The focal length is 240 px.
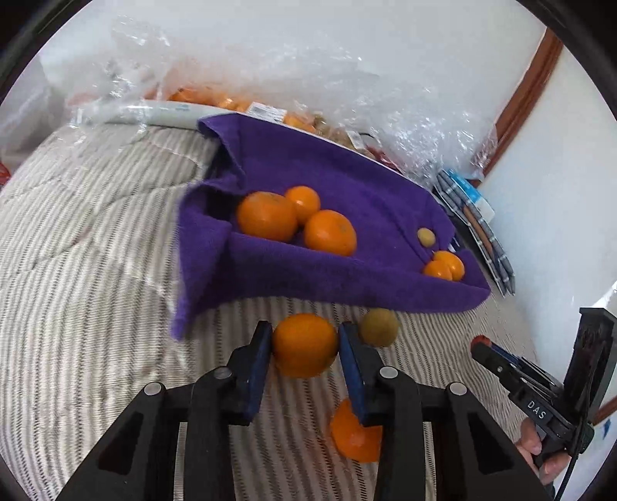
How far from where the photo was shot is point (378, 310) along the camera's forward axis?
15.0 cm

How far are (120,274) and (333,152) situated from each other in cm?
27.5

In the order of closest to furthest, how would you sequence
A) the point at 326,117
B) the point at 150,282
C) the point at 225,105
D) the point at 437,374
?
the point at 150,282
the point at 437,374
the point at 225,105
the point at 326,117

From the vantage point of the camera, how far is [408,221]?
0.948 feet

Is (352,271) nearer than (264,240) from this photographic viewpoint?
No

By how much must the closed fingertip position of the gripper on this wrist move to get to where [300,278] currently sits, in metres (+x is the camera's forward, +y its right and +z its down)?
(0.009, -0.002, -0.028)

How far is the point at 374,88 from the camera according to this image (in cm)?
33.5

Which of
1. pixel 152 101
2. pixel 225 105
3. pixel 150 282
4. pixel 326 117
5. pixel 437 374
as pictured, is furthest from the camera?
pixel 326 117

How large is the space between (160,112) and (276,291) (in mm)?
263

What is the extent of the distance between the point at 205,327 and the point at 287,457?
8.2 centimetres

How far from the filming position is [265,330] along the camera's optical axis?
0.106 metres

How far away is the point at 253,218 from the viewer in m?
0.144

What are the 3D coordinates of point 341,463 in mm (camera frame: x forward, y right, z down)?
(95, 20, 107)

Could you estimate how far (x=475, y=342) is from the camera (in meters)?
0.177

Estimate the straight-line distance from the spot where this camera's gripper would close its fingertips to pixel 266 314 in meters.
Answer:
0.025

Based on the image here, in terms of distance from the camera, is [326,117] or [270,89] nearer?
[270,89]

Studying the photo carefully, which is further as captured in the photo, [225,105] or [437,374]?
[225,105]

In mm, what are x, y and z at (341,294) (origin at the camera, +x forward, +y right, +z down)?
(157, 25, 18)

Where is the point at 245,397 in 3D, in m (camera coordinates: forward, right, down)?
(0.067, -0.019, 0.043)

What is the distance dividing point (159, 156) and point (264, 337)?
0.693ft

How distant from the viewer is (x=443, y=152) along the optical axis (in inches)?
13.26

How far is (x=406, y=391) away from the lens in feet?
0.211

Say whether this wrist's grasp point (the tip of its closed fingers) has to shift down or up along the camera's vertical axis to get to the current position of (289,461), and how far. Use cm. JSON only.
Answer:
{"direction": "down", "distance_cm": 6.3}

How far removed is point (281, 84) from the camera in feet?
1.005

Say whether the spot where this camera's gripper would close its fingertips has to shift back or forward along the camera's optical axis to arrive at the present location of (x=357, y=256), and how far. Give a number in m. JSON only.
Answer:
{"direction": "forward", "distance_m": 0.073}

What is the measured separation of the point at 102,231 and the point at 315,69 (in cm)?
39.9

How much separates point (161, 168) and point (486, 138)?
1.603 ft
